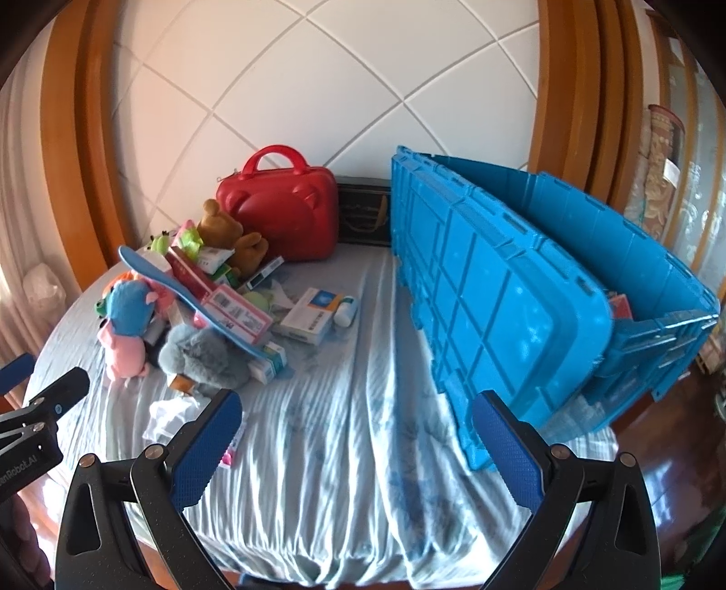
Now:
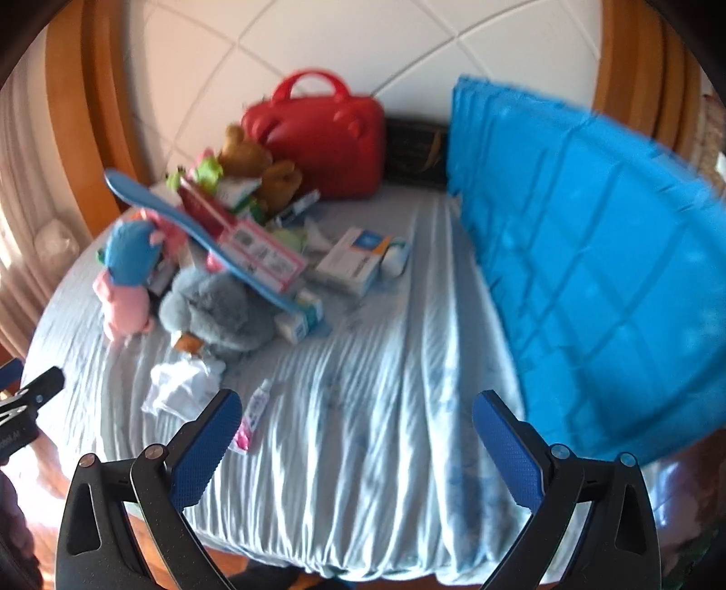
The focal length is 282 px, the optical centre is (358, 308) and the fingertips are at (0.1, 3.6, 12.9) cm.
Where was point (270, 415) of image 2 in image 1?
[247, 438]
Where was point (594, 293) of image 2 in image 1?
[468, 328]
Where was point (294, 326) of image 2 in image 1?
[264, 370]
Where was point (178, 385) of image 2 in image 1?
[173, 416]
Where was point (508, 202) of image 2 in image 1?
[422, 262]
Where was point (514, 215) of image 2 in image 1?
[426, 272]
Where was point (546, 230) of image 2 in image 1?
[442, 283]
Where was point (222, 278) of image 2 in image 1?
[207, 332]
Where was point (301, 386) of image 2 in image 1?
[271, 416]
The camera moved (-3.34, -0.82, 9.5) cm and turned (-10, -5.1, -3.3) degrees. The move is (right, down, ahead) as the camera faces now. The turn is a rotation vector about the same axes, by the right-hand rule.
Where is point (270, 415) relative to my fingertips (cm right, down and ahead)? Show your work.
In image 1: (247, 438)
Lens distortion: too large to triangulate
Depth by eye ≈ 28.2 cm
Right of the camera ≈ -9.6 cm
Down from the camera ≈ 11.7 cm
From the fingertips = (right, down, depth) - fingertips = (-9.6, 11.7, 28.2) - (0.1, 3.6, 12.9) = (-9.7, 8.1, 15.3) cm
Between the fingers? no
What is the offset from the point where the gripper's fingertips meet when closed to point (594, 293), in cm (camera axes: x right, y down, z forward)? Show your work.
In image 1: (468, 328)
Lens distortion: too large to triangulate
Depth by eye ≈ 13.7 cm
Right of the camera ≈ 15.6 cm
Down from the camera ≈ -1.0 cm
From the fingertips = (right, down, depth) - fingertips = (15.6, -1.0, 13.7) - (0.1, 3.6, 12.9) = (15.5, -4.6, 0.8) cm
Between the fingers? no
